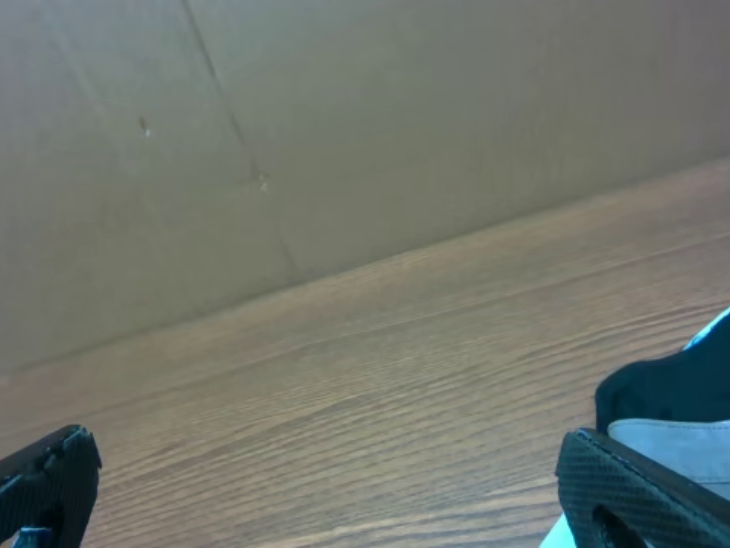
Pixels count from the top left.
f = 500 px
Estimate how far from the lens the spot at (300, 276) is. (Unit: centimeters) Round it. ~65 cm
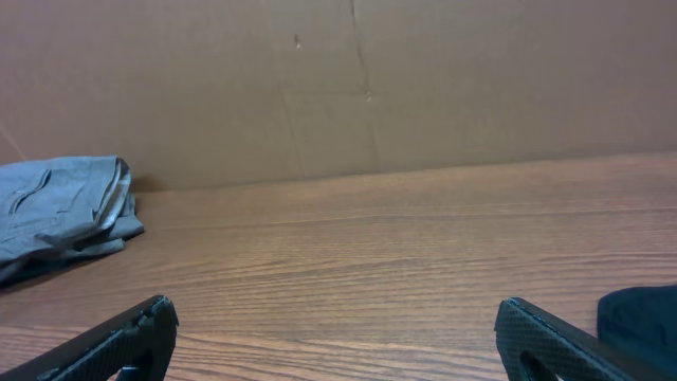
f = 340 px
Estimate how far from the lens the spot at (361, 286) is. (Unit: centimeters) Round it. ~37 cm
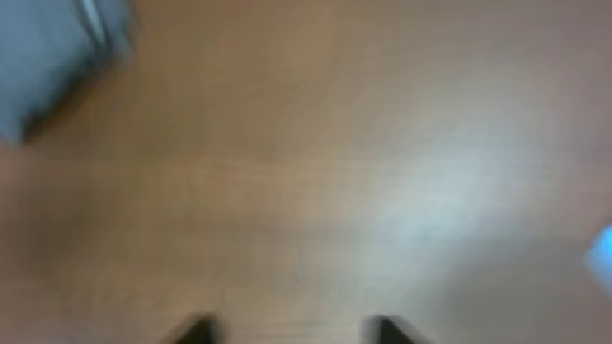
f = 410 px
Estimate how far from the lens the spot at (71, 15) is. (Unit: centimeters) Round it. ~48 cm
